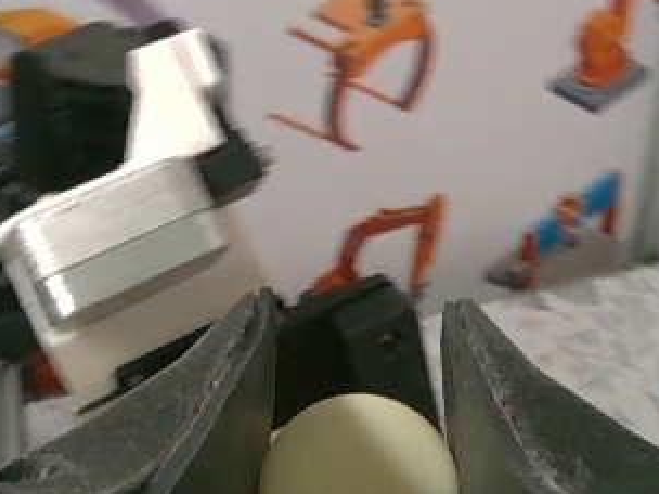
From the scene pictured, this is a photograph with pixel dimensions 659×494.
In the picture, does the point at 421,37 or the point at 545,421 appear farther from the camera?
the point at 421,37

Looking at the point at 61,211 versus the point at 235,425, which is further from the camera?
the point at 61,211

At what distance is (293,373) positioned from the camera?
233 millimetres

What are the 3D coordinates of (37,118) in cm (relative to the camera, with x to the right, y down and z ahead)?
(-9.3, -4.1, 27.4)

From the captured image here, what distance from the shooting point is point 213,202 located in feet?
0.63

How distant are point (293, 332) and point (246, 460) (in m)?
0.12

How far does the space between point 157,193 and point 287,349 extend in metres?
0.07

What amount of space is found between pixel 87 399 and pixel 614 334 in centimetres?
76.8

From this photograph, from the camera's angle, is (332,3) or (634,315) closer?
(332,3)

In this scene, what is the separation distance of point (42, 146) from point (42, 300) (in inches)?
4.41

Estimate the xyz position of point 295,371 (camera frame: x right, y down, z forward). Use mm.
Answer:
(-9, 33, 232)

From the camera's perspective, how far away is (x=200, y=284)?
0.624 ft

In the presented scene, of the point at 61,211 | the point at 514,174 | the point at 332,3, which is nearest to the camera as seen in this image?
the point at 61,211

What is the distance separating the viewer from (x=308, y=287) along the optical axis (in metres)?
0.93

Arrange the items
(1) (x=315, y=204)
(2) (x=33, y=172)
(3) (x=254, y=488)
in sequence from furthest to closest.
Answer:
1. (1) (x=315, y=204)
2. (2) (x=33, y=172)
3. (3) (x=254, y=488)

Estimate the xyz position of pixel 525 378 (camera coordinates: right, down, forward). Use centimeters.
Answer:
(2.4, 1.6, 10.5)

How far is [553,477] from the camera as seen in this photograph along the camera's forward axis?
0.07 metres

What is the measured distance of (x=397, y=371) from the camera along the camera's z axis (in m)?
0.23

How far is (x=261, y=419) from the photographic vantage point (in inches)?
4.99

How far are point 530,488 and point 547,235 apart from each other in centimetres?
96.2

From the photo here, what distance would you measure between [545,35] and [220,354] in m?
0.81

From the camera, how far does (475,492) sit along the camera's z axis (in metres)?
0.11

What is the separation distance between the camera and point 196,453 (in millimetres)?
83
